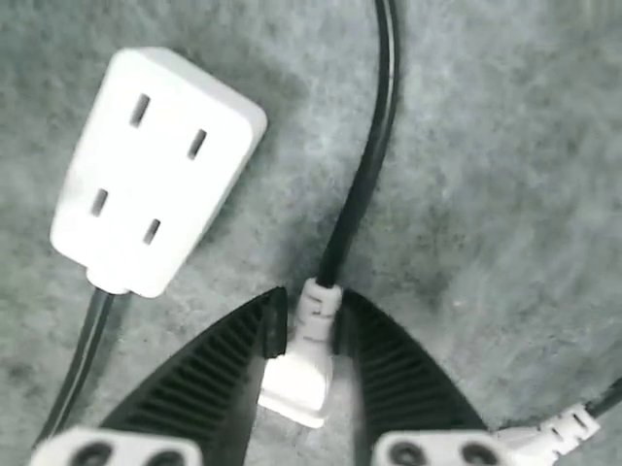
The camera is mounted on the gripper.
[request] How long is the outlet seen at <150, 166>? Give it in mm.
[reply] 56 mm
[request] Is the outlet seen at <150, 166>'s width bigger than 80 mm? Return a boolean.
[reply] False
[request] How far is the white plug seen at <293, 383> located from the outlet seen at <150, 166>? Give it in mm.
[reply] 71 mm
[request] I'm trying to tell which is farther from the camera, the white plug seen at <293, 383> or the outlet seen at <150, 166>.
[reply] The white plug
